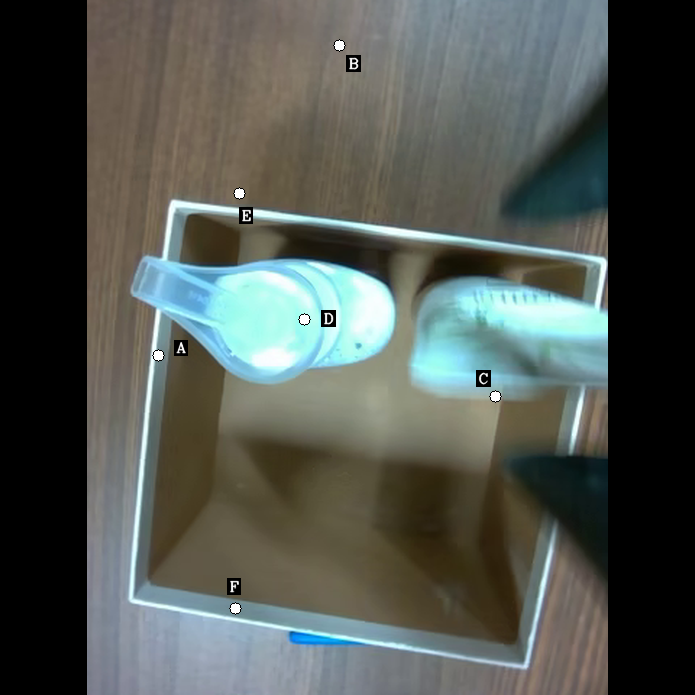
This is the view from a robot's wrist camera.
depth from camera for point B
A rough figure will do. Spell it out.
Twenty-eight centimetres.

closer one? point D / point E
Point D.

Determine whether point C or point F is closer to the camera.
Point F.

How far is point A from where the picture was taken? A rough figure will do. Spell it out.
Twenty-one centimetres.

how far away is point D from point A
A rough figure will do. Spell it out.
Ten centimetres.

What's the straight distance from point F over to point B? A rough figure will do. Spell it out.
Thirty-two centimetres.

